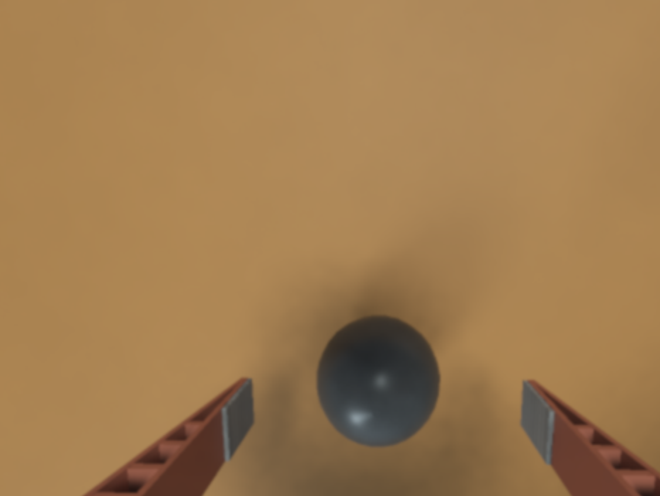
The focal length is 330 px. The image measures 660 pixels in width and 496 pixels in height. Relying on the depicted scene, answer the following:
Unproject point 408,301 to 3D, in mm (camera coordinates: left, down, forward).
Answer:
(-44, 29, 172)

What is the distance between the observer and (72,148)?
19.8 cm

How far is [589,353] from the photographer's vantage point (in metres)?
0.156

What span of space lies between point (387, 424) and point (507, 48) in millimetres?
178

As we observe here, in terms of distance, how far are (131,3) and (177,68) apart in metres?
0.037

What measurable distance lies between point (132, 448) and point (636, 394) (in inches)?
11.37

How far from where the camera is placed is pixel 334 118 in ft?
0.559

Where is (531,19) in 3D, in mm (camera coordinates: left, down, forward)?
(-98, -108, 148)

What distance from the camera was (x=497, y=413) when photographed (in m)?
0.169

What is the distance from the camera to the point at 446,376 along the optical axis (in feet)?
0.565

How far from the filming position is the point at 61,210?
0.666 ft

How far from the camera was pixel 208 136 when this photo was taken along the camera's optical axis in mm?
184

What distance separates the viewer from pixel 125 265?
200 millimetres

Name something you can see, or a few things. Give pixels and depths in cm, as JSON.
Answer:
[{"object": "ball", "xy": [378, 381], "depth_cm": 12.3}]
